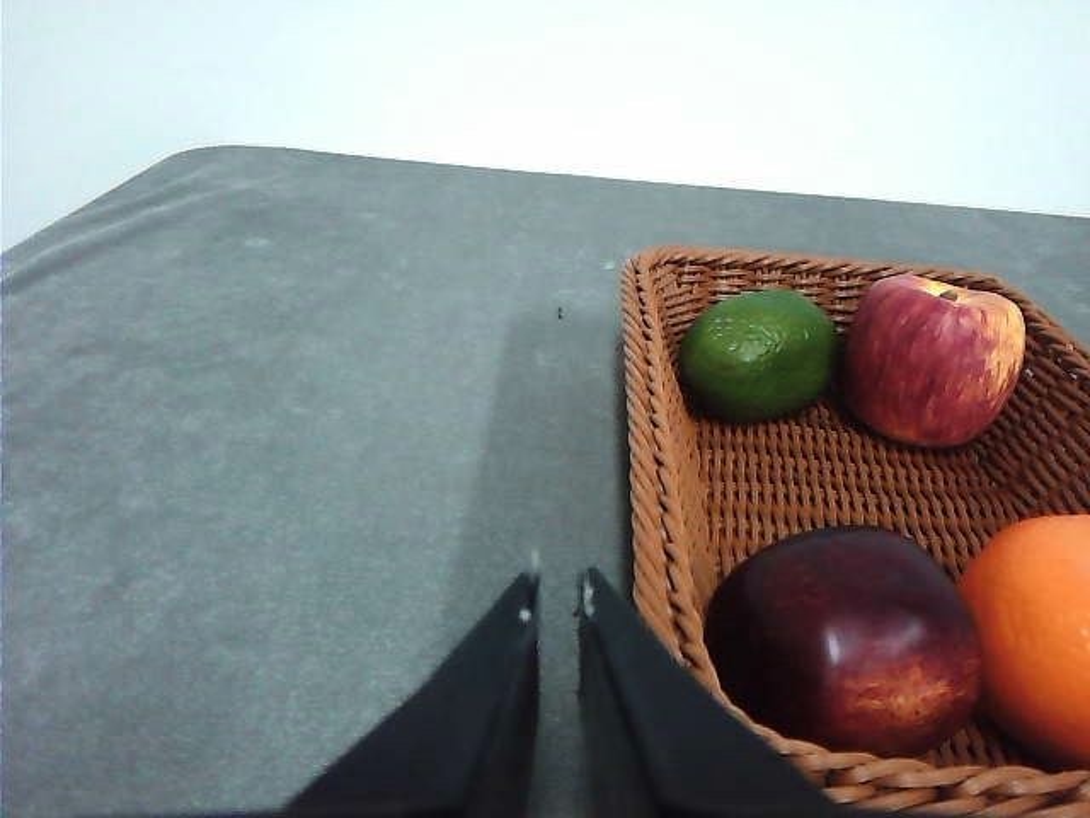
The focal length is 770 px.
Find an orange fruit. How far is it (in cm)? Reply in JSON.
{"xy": [1024, 587], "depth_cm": 21.0}
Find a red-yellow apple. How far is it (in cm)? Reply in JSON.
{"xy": [932, 353], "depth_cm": 31.8}
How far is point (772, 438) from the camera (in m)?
0.353
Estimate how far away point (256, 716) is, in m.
0.230
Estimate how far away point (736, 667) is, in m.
0.203
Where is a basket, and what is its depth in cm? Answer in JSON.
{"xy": [721, 489], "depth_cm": 32.0}
